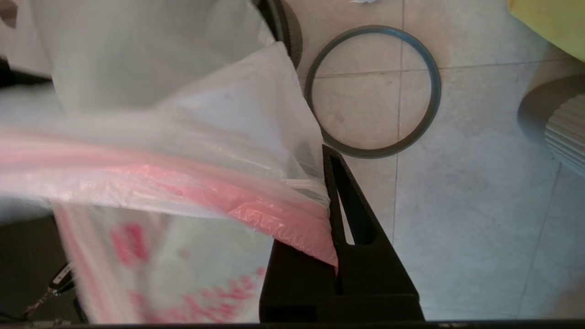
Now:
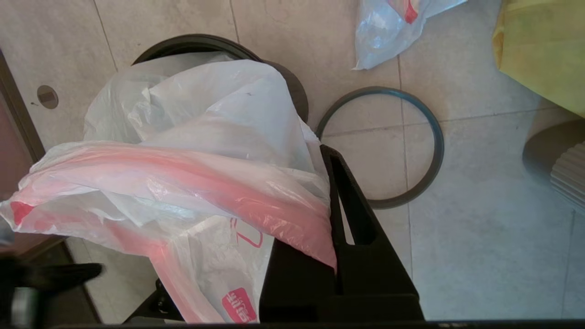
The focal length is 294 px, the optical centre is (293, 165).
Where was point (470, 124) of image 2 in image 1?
[471, 73]
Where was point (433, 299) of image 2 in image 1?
[411, 252]
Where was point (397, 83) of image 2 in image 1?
[400, 23]
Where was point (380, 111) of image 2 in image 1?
[379, 53]
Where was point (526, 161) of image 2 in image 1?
[521, 116]
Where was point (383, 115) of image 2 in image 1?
[381, 58]
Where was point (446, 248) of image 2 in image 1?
[429, 202]
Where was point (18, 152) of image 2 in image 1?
out of view
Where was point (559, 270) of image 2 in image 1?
[534, 228]
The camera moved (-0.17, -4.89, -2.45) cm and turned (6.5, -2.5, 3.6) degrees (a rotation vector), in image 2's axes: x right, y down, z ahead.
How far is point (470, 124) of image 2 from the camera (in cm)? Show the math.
Match in image 1: (471, 73)
Lens distortion: small
With the camera's turn undone = (471, 73) rotated by (-6.5, 2.5, -3.6) degrees = (478, 95)
Parallax in y = 95 − 124 = -29 px
Pixels from centre = 95 − 165 = -70 px
Depth = (focal length × move down − pixels from centre × move ahead) ÷ parallax = (294 × (-4.89) − (-70) × (-2.45)) ÷ (-29) = (-1437.66 − 171.5) ÷ (-29) = -1609.16 ÷ (-29) = 55.5 cm
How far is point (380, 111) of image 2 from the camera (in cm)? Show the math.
Match in image 1: (379, 53)
Lens distortion: small
With the camera's turn undone = (379, 53) rotated by (-6.5, 2.5, -3.6) degrees = (384, 83)
Parallax in y = 83 − 111 = -28 px
Pixels from centre = 83 − 165 = -82 px
Depth = (focal length × move down − pixels from centre × move ahead) ÷ parallax = (294 × (-4.89) − (-82) × (-2.45)) ÷ (-28) = (-1437.66 − 200.9) ÷ (-28) = -1638.56 ÷ (-28) = 58.5 cm
